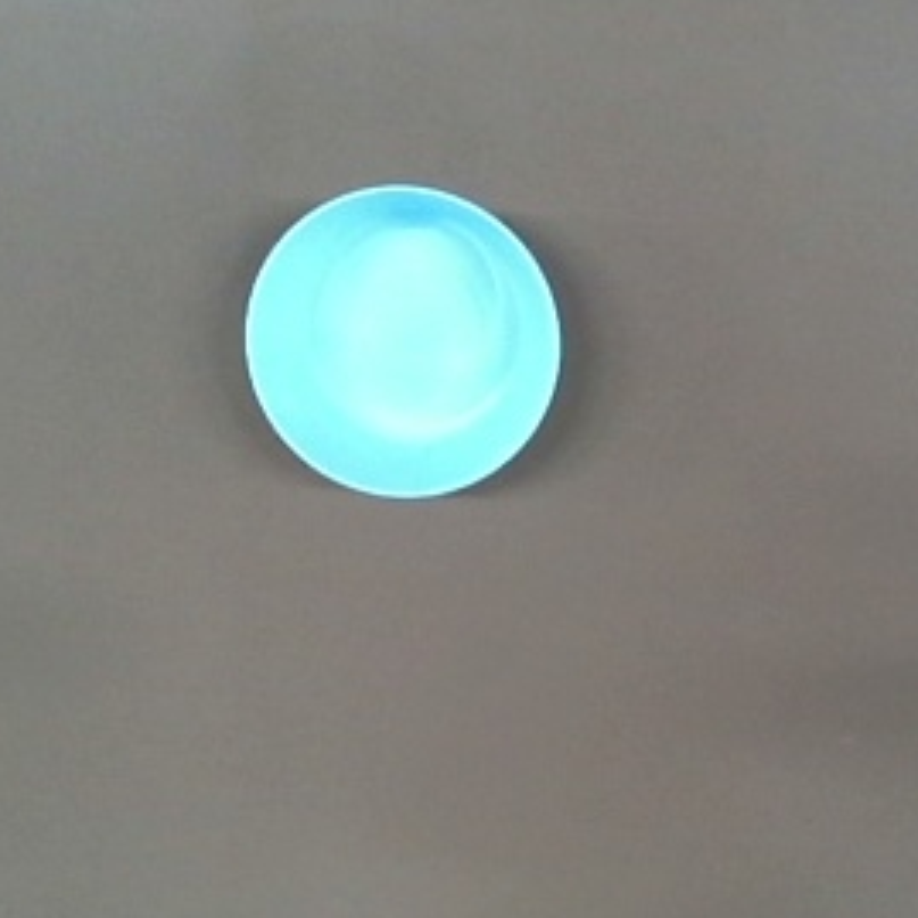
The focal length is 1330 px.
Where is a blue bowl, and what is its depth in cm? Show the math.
Location: (404, 319)
Edge pixels: (402, 185), (402, 496)
Apparent size = 496 − 185 = 311 px
Real size ≈ 12.0 cm
Depth = focal length × real size ÷ apparent size = 1330 × 12.0 ÷ 311 = 51.3 cm
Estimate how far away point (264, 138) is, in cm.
52.2
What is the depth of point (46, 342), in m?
0.543
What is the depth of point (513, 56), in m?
0.515
